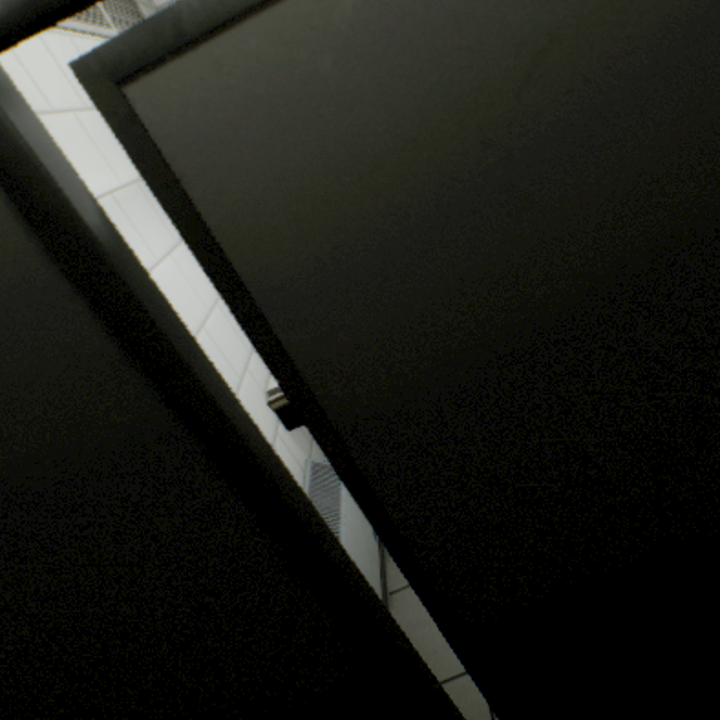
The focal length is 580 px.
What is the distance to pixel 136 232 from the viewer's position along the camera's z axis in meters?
2.03

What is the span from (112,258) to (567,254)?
446mm

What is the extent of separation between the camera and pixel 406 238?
2.12 ft

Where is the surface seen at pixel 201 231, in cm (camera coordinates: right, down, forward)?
(-17, -14, 68)

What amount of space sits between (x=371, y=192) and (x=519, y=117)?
0.55ft

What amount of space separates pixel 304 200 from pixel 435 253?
0.50 ft

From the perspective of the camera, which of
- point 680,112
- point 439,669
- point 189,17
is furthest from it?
point 439,669

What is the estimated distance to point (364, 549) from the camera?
2.29 meters

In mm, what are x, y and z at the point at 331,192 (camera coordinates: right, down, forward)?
(-25, -176, 636)

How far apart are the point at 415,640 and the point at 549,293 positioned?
6.47ft

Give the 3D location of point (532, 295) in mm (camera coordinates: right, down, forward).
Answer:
(201, -74, 653)

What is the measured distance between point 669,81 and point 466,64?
0.19 meters

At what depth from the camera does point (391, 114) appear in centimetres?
59

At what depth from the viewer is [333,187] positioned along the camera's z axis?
63cm

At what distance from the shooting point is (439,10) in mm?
541

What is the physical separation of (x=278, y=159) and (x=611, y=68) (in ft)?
1.11

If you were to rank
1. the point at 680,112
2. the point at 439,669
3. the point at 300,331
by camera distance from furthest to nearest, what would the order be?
the point at 439,669, the point at 300,331, the point at 680,112

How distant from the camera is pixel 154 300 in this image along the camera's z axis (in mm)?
566

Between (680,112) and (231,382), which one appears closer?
(680,112)

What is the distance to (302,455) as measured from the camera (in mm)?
2510

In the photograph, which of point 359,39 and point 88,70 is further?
point 88,70

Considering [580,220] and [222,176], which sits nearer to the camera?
[580,220]

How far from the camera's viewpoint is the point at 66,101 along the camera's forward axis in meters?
2.01
